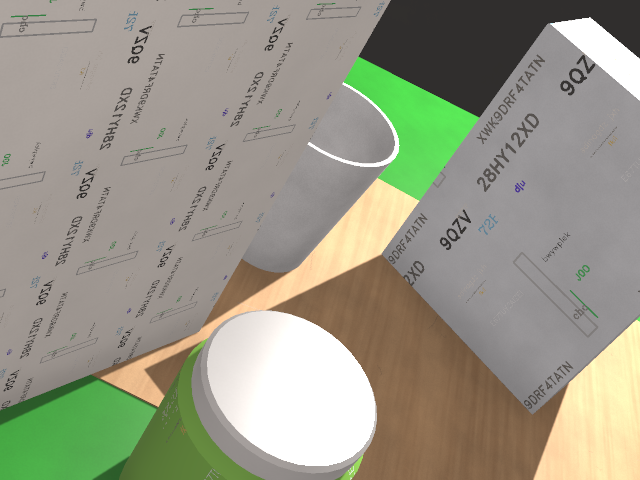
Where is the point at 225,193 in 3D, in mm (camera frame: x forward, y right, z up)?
(406, -44, 22)

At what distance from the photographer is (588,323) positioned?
55.3 centimetres

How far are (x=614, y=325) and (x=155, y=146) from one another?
33.5 centimetres

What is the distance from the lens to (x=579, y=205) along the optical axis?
0.54 metres

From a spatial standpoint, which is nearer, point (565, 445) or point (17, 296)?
point (17, 296)

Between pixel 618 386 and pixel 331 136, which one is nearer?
pixel 331 136

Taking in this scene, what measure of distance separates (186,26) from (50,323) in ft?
0.54

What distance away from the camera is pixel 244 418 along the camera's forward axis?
1.119 feet

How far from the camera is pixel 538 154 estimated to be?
54.6cm

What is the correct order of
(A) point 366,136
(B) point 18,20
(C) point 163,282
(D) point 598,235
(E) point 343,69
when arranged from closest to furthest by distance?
(B) point 18,20, (E) point 343,69, (C) point 163,282, (D) point 598,235, (A) point 366,136

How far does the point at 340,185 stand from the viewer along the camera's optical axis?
0.52m

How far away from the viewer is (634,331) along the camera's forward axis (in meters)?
0.73

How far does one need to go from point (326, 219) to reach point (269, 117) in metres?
0.17

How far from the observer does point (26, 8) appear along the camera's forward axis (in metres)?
0.24

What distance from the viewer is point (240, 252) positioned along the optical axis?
46.7 centimetres

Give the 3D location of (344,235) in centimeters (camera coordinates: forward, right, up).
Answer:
(64.5, 1.8, 0.3)

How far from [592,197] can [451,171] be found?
0.10 m
